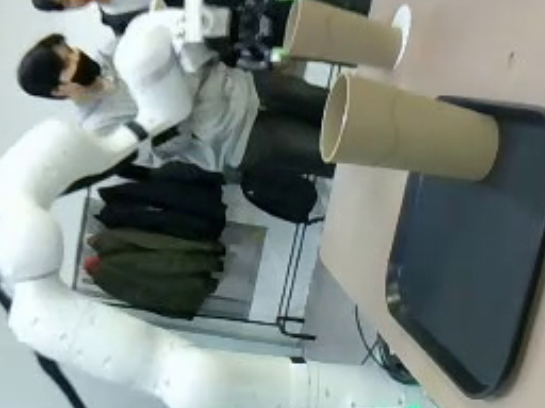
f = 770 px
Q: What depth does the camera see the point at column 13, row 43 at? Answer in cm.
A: ~431.8 cm
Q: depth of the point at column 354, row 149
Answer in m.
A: ~0.692 m
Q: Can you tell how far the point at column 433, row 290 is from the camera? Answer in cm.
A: ~81.0 cm
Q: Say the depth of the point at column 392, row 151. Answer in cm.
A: ~69.9 cm
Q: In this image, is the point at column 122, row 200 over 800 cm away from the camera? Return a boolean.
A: false
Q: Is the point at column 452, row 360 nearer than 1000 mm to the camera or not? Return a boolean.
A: true
